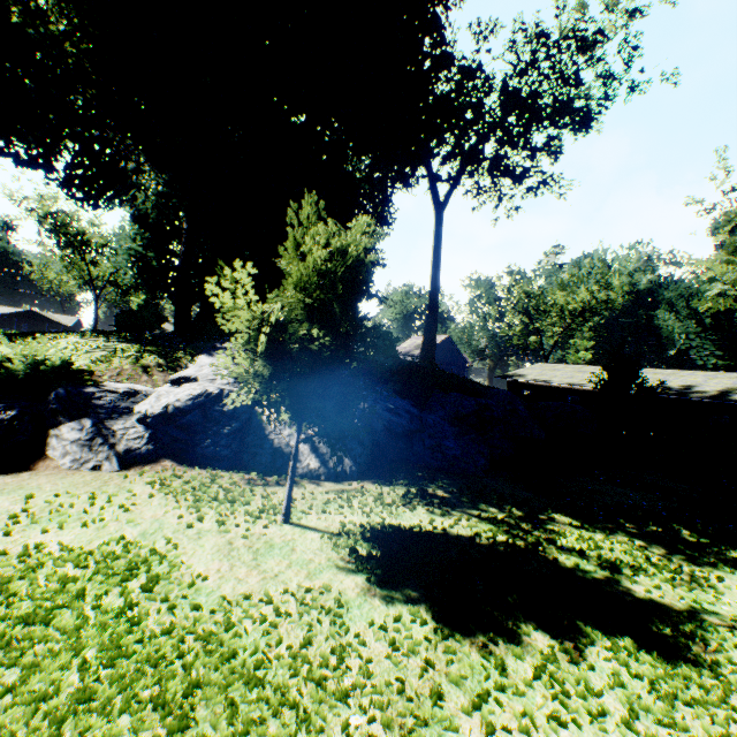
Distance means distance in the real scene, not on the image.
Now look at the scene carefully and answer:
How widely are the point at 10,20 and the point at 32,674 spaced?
1113 inches

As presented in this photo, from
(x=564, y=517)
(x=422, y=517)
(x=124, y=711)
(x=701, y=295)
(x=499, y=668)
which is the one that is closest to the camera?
(x=124, y=711)

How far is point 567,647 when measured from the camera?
148 inches

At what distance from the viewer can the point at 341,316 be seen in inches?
229

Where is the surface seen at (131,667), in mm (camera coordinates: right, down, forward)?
(-1894, 2392, 2949)

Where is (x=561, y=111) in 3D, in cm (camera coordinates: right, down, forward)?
(829, -1106, 1584)

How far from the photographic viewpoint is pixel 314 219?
18.1 feet

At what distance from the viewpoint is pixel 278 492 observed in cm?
720

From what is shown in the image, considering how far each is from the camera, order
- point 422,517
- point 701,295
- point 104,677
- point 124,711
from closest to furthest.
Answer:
point 124,711
point 104,677
point 422,517
point 701,295

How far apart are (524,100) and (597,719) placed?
23.2m

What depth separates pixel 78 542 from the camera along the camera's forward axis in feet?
15.0

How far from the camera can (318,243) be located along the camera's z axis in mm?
5699

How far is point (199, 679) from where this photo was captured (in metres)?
2.85

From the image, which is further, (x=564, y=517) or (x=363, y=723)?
(x=564, y=517)

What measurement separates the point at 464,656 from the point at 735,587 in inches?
206

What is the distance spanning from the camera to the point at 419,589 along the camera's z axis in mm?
4559

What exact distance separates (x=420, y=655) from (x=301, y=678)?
116 centimetres

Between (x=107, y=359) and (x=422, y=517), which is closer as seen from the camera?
(x=422, y=517)

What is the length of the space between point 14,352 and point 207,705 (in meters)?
8.79

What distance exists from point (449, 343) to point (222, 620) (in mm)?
64204

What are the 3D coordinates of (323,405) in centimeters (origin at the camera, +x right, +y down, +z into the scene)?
(-72, 60, 587)

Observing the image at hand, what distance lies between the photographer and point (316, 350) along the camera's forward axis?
18.9 ft

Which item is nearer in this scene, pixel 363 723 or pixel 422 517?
pixel 363 723
